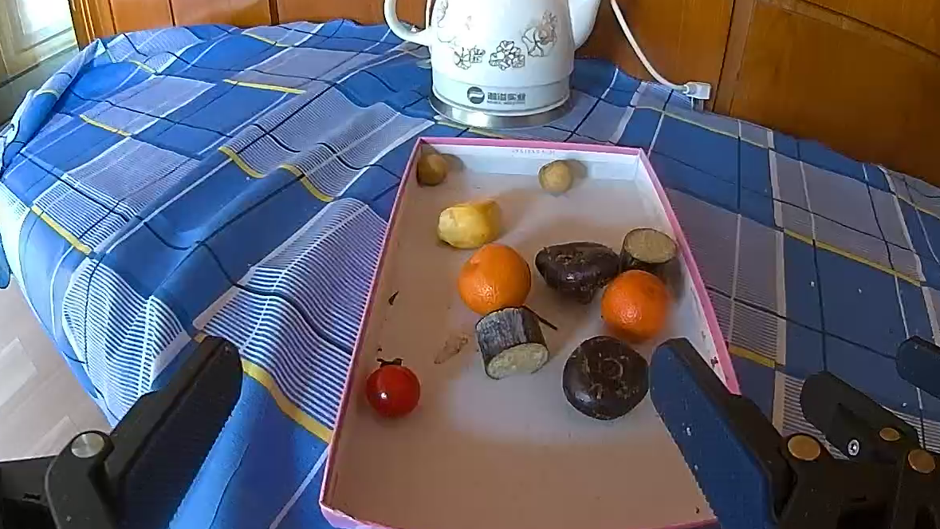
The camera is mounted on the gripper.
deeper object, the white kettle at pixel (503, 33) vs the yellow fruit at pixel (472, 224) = white kettle
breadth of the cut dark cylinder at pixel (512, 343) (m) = 0.032
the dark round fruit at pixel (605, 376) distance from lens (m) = 0.216
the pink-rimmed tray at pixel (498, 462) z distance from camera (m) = 0.207
